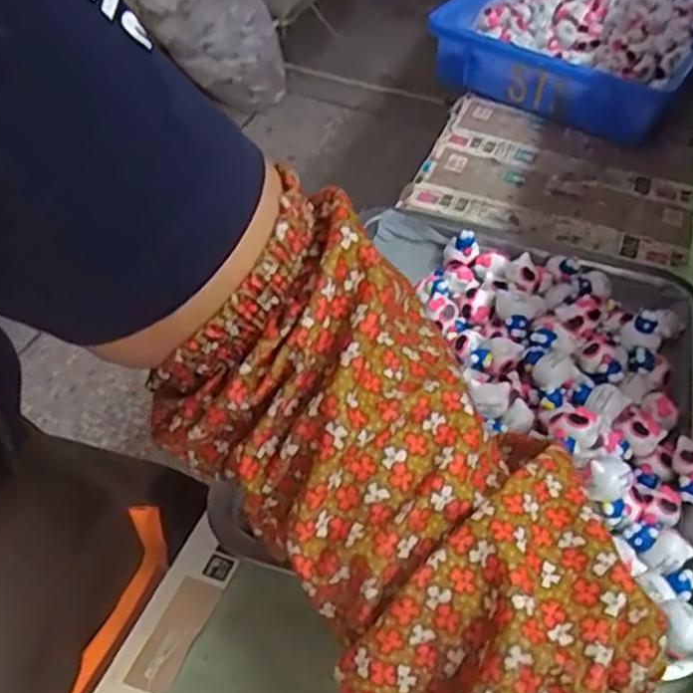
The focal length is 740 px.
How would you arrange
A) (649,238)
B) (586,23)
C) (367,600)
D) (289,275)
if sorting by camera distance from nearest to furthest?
(367,600) < (289,275) < (649,238) < (586,23)

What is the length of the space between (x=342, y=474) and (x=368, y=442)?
0.01 m

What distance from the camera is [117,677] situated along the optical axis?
33.9cm

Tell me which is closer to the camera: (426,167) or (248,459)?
(248,459)

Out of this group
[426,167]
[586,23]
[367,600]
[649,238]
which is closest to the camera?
[367,600]

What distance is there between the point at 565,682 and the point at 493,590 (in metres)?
0.03

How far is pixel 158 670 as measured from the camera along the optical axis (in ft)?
1.11

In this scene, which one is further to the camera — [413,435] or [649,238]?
[649,238]

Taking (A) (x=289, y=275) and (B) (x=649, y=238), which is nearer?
(A) (x=289, y=275)

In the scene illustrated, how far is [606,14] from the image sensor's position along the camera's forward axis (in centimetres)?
80.2

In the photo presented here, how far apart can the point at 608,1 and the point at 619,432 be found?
0.61 metres

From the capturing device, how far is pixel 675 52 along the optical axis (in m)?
0.75

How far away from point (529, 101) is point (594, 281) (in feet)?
0.96

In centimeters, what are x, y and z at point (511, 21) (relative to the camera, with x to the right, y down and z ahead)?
(17.1, -33.4, 78.1)

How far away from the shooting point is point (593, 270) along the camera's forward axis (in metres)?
0.52

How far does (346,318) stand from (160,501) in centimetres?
28.0

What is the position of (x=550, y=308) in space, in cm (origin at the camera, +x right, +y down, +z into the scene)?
(13.8, -2.5, 49.6)

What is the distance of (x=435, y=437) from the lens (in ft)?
0.83

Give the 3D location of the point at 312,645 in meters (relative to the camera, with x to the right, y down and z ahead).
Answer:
(-0.017, 0.146, 0.351)

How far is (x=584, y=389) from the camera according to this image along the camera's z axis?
17.05 inches

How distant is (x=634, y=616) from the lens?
22.1 centimetres

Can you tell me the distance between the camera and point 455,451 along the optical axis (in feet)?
0.80

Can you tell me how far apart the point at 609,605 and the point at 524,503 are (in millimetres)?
42
